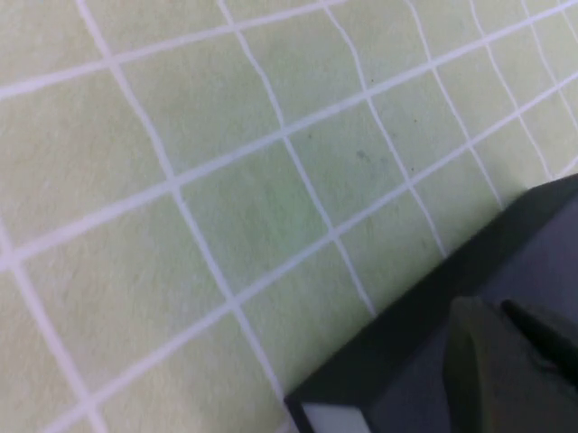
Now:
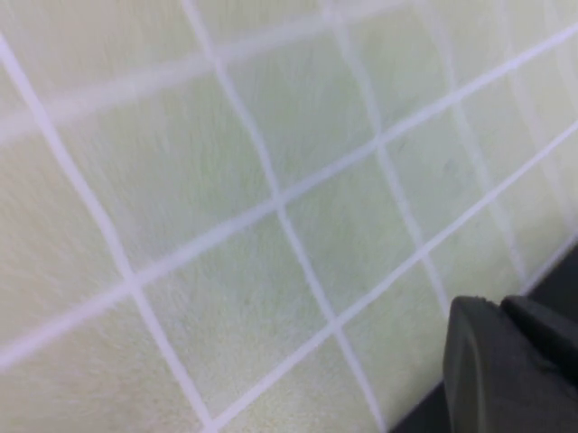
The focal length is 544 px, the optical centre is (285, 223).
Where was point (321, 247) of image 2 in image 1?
[220, 228]
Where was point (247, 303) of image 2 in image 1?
[137, 279]
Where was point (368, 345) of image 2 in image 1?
[269, 321]
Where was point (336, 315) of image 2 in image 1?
[234, 294]
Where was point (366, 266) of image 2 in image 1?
[269, 247]
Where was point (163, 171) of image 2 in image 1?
[48, 156]
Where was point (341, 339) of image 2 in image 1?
[241, 315]
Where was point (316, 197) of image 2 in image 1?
[215, 181]
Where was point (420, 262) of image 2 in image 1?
[331, 243]
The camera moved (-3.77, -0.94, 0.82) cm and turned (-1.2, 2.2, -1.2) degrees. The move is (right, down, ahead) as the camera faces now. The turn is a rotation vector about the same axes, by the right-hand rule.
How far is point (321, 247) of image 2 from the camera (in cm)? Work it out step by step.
In image 1: (220, 228)
Lens distortion: small
With the camera's turn undone = (220, 228) rotated by (1.2, -2.2, 1.2) degrees = (199, 215)
Parallax in x = 199 - 321 = -122 px
Pixels from centre = 199 - 285 = -86 px
Depth = (focal length * move right - pixels from centre * move ahead) / parallax = (544 * (-3.77) - (-86) * 0.82) / (-122) = (-2050.88 - (-70.52)) / (-122) = -1980.36 / (-122) = 16.2 cm
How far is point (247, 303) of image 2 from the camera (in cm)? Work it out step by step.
In image 1: (137, 279)
Lens distortion: small
With the camera's turn undone = (137, 279) rotated by (1.2, -2.2, 1.2) degrees = (114, 265)
Parallax in x = 114 - 247 = -133 px
Pixels from centre = 114 - 285 = -171 px
Depth = (focal length * move right - pixels from centre * move ahead) / parallax = (544 * (-3.77) - (-171) * 0.82) / (-133) = (-2050.88 - (-140.22)) / (-133) = -1910.66 / (-133) = 14.4 cm
